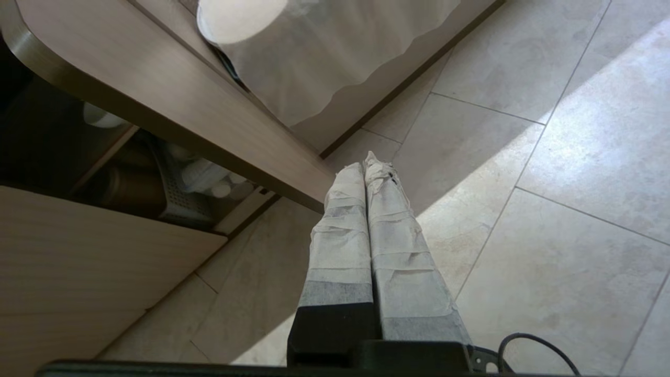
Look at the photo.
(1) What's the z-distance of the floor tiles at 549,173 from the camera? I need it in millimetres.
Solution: 861 millimetres or so.
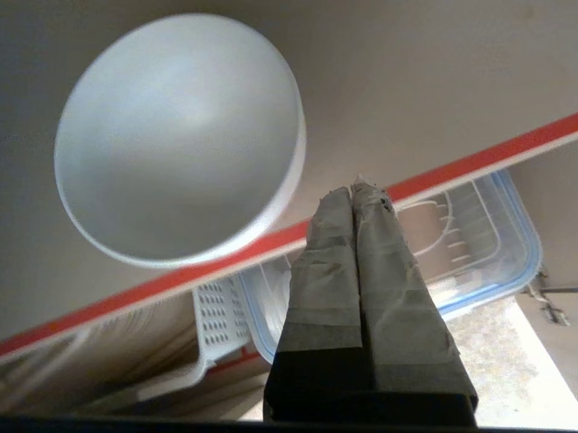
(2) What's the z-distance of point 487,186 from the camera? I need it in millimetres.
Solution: 383 millimetres or so.
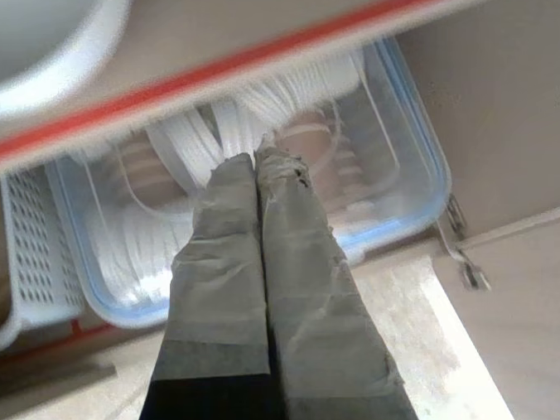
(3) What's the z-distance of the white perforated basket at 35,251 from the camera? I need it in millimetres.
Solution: 503 millimetres or so.
